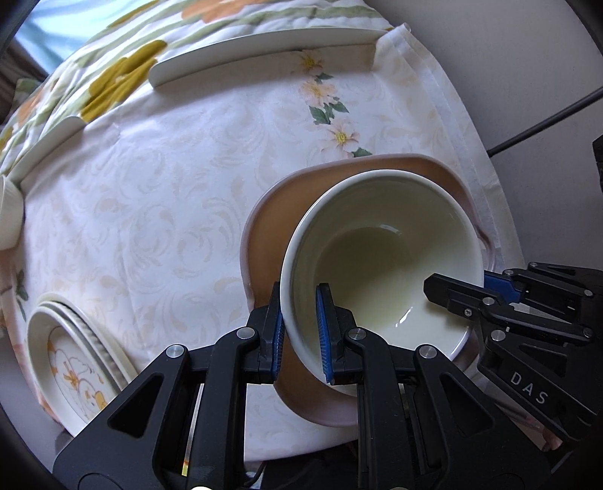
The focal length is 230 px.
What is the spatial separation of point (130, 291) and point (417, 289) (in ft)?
0.71

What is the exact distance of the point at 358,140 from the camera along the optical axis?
19.3 centimetres

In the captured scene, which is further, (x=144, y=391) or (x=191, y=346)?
(x=191, y=346)

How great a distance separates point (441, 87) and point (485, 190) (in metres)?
0.10

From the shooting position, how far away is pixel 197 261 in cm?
16.1

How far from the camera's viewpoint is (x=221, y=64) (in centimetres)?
18.2

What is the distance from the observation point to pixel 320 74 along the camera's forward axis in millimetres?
201

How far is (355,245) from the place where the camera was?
0.14 m

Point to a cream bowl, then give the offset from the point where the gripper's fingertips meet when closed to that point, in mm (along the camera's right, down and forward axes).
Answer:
(381,260), offset (52, -16, 16)

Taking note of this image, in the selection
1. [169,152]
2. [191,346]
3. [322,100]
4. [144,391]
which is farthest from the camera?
[322,100]

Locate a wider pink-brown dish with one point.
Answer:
[275, 226]

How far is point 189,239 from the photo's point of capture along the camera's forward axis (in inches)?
6.43

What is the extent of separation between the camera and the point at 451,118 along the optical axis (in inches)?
5.96

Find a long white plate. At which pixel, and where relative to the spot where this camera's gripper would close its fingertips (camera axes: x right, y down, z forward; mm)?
[264,49], offset (-39, -222, 51)

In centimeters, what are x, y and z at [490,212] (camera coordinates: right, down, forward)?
(15.2, -1.6, 14.3)

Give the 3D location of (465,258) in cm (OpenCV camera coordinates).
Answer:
(9.1, 1.5, 10.6)

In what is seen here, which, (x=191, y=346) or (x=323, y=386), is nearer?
(x=323, y=386)

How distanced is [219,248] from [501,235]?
0.741 feet

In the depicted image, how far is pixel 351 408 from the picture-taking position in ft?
0.32

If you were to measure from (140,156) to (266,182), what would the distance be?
0.13 m
